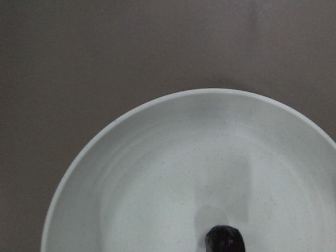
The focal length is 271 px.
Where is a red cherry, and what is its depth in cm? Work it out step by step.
Position in the image: (224, 240)
Edges: (205, 238), (243, 238)
Size in the image = 243 - 205 = 38 px
Actual size: about 2.4 cm
Depth = focal length * actual size / size in the image = 271 * 2.4 / 38 = 17.1 cm
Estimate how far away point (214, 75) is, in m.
0.19
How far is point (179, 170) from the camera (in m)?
0.18
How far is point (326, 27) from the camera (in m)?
0.20
